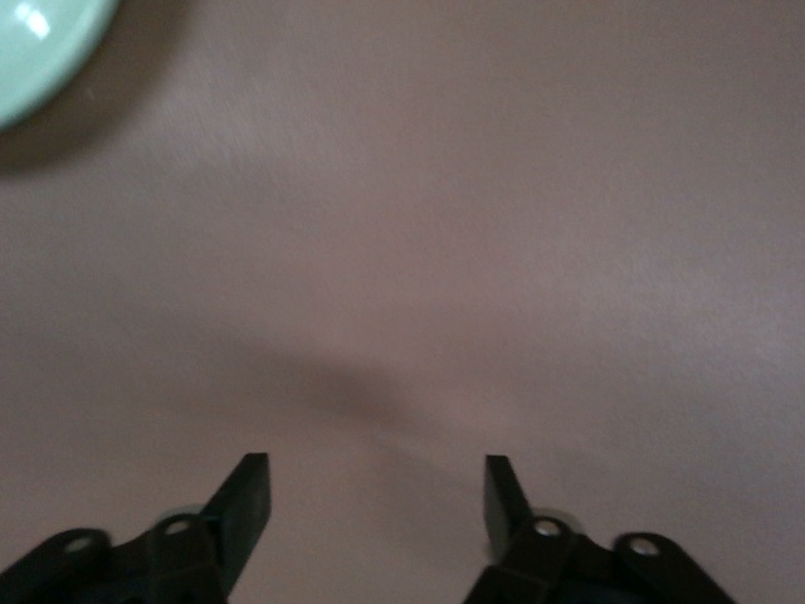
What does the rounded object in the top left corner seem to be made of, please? It seems to be made of a smooth, glossy material, perhaps ceramic or plastic.
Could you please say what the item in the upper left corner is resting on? A plain, pinkish-grey surface.
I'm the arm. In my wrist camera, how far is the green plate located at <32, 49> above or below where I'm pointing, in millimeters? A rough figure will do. 155 mm up
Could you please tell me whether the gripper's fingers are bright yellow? No, they are black.
